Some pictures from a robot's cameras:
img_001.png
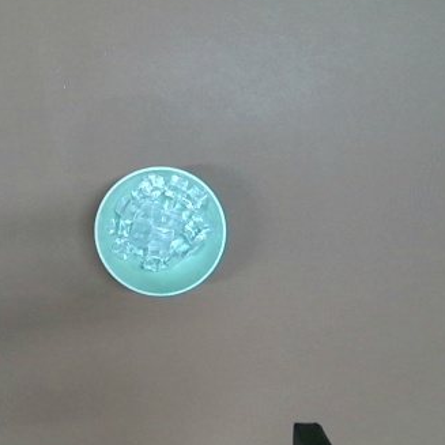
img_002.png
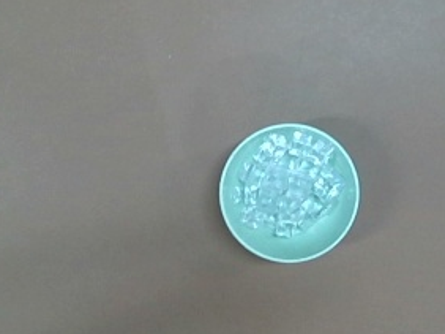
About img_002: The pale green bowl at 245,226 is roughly 13.8 cm across.
